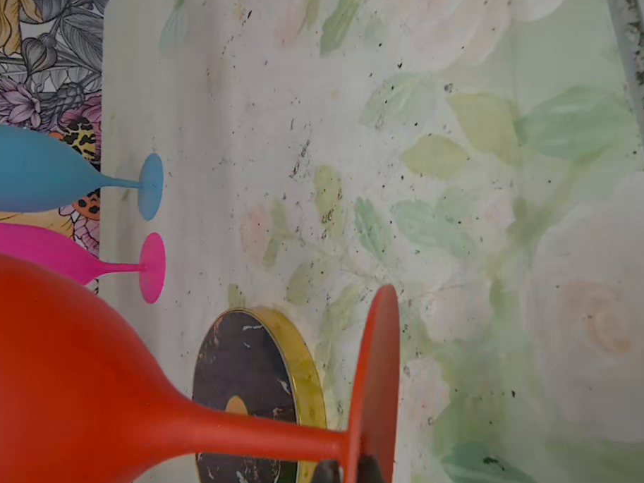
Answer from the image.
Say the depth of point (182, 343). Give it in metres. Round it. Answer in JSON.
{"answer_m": 0.48}
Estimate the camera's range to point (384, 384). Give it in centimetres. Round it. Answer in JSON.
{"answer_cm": 12}
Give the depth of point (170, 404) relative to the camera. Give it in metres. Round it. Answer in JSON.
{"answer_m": 0.11}
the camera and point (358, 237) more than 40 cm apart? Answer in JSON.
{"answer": false}
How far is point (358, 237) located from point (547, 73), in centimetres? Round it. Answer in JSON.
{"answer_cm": 14}
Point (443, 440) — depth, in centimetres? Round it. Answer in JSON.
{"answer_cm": 24}
